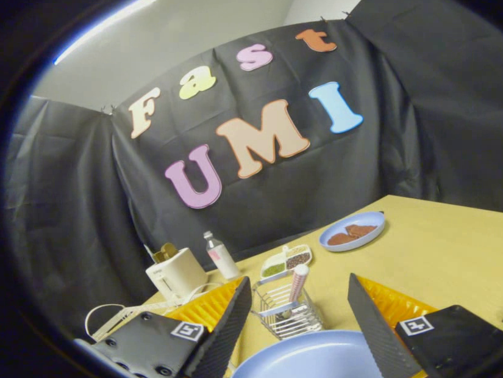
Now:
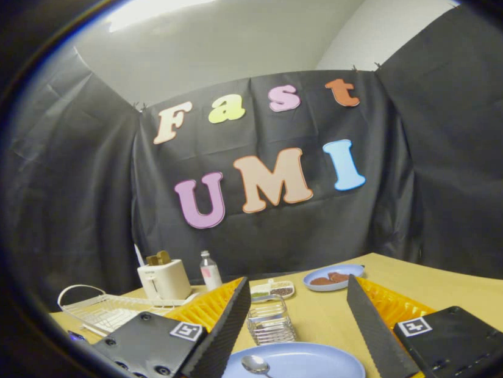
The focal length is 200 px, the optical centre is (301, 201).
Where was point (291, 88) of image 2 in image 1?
[260, 46]
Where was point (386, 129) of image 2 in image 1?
[371, 66]
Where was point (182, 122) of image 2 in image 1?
[154, 108]
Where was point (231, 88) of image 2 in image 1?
[196, 62]
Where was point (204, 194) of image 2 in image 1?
[195, 171]
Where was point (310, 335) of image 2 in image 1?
[337, 313]
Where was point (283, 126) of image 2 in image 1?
[260, 83]
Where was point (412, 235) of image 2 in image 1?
[426, 171]
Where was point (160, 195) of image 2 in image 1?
[153, 186]
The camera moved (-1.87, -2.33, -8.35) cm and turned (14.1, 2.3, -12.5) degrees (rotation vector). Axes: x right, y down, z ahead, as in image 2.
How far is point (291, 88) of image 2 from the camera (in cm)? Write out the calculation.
In image 1: (260, 46)
Lens distortion: too large to triangulate
Depth ≈ 112.9 cm
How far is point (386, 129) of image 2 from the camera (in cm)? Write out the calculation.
In image 1: (371, 66)
Lens distortion: too large to triangulate
Depth ≈ 101.6 cm
